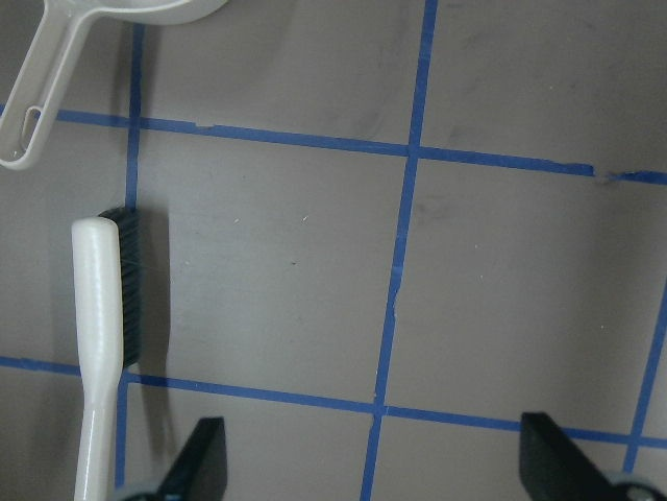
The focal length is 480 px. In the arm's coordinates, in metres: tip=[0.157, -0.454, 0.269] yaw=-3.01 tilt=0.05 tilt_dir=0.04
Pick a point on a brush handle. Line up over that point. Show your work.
Brush handle: at (98, 289)
Going straight down, the gripper lands at: (366, 284)
Error right in the image ≈ -0.217 m
Error up in the image ≈ 0.009 m
Image right, in the arm's axes = (cos(yaw), sin(yaw)) = (cos(-3.01), sin(-3.01)) = (-0.991, -0.131)
Image up, in the arm's axes = (-sin(yaw), cos(yaw)) = (0.131, -0.991)
Move = error right * image right + error up * image up = -0.217 * (-0.991, -0.131) + 0.009 * (0.131, -0.991) = (0.216, 0.020) m
Target = tip + move = (0.157, -0.454) + (0.216, 0.020) = (0.373, -0.434) m
Distance to move = sqrt(0.216^2 + 0.020^2) = 0.217 m
Lined up already (within 0.02 m)? 0.217 >= 0.02, so no
